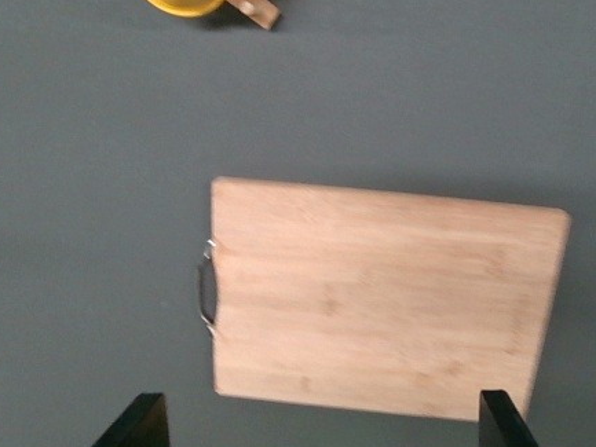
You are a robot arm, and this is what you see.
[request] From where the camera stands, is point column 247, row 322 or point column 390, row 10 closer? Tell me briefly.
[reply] Should be point column 390, row 10.
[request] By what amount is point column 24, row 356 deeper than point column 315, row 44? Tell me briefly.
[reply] 15.7 cm.
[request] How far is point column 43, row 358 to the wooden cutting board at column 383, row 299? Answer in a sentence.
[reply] The distance is about 38.3 cm.
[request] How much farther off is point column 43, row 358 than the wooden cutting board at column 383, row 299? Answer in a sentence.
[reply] I'd say 10.1 cm.
